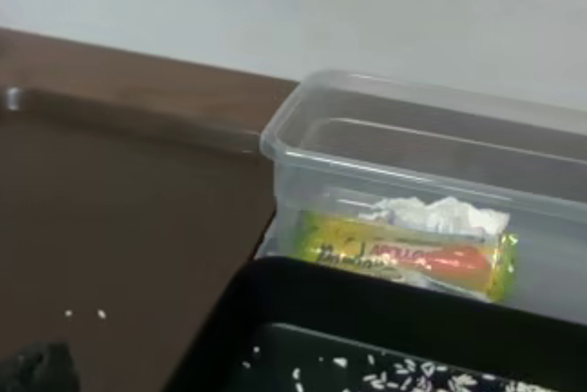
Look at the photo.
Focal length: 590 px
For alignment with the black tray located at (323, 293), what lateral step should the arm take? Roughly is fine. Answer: Left 2 centimetres.
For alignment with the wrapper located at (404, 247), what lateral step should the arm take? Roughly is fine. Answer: Right 3 centimetres.
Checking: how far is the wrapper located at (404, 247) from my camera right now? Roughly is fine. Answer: ~35 centimetres.
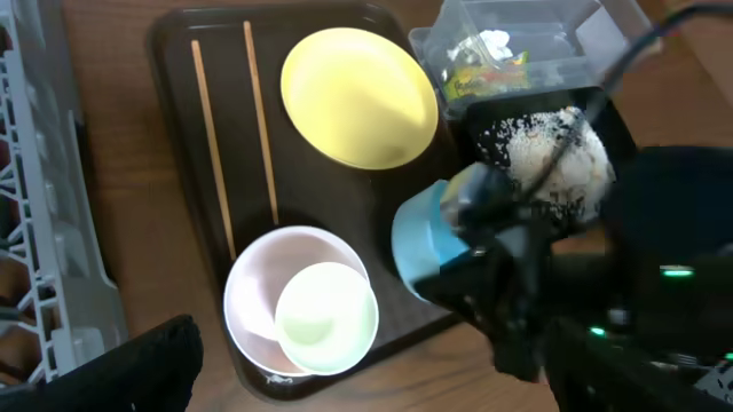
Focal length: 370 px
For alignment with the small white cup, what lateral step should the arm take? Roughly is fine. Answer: Left 3 centimetres.
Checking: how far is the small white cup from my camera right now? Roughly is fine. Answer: ~27 centimetres.
